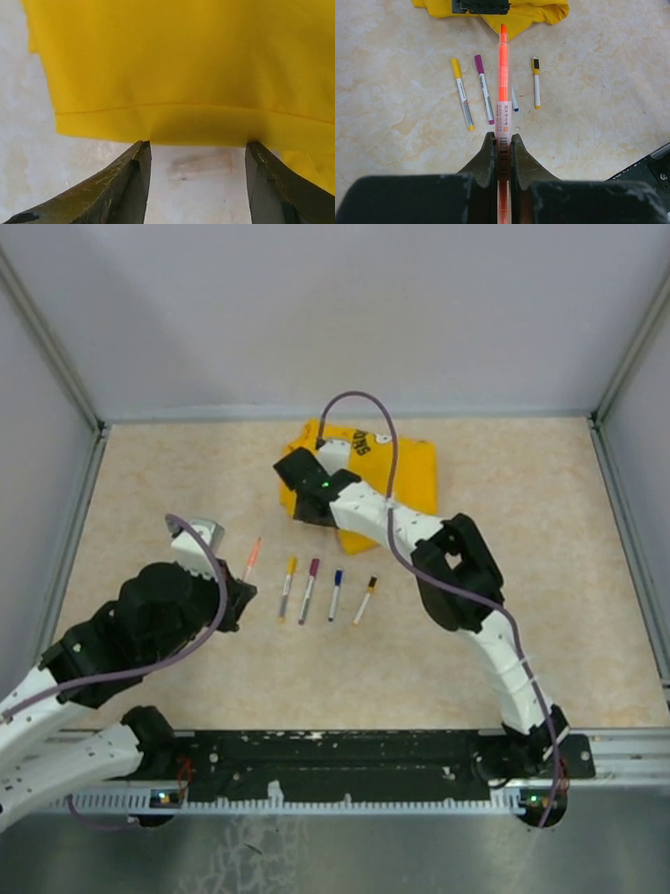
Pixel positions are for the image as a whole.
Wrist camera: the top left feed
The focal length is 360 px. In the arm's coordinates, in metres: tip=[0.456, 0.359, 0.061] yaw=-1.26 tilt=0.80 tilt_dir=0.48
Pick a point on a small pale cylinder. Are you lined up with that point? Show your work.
Small pale cylinder: at (199, 163)
Where the gripper would land if it went straight down: (204, 148)
Offset right in the picture ~ -0.007 m
Offset up in the picture ~ -0.015 m
Picture right, in the arm's axes = (cos(yaw), sin(yaw)) = (cos(-1.26), sin(-1.26)) = (0.306, -0.952)
Picture up, in the arm's axes = (-sin(yaw), cos(yaw)) = (0.952, 0.306)
Move = offset right * picture right + offset up * picture up = -0.007 * (0.306, -0.952) + (-0.015) * (0.952, 0.306) = (-0.016, 0.002) m
Target = tip + move = (0.456, 0.359) + (-0.016, 0.002) = (0.440, 0.361) m
Distance to move = sqrt((-0.016)**2 + 0.002**2) = 0.016 m
Lined up (within 0.02 m)? 0.016 < 0.02, so yes
